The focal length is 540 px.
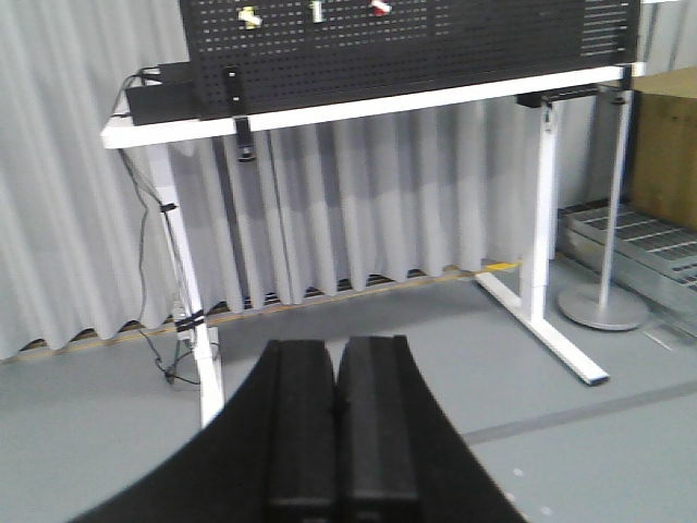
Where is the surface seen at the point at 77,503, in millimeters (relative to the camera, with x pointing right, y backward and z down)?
(-605, -1272, 619)

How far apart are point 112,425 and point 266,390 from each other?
1.618m

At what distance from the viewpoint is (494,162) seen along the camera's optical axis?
6.689 feet

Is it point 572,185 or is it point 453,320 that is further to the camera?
point 572,185

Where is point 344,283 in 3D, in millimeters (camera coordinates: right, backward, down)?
(33, -2087, 173)

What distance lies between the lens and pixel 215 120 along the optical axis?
41.10 inches

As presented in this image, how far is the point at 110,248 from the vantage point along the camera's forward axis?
6.052 ft

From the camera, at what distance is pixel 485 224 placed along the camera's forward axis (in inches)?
83.93

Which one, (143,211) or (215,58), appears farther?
(143,211)

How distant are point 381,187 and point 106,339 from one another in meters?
1.102

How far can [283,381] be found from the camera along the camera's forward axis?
98 mm

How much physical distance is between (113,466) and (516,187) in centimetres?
162.9

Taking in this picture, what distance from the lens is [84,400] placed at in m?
1.623

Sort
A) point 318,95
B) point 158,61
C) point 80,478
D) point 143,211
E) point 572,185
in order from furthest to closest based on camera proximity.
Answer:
point 572,185, point 143,211, point 158,61, point 80,478, point 318,95

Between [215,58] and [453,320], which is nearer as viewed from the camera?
[215,58]

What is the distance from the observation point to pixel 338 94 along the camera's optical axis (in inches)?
43.01

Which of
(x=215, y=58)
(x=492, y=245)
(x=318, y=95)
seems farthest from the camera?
(x=492, y=245)

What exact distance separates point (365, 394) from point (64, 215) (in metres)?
1.837

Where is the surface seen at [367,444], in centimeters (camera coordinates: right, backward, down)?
(0.5, -8.1, 3.1)

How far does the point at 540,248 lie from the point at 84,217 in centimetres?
144.6

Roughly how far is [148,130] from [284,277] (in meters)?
1.006

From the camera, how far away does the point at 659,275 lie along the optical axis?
5.742 feet

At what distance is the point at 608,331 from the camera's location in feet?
5.634
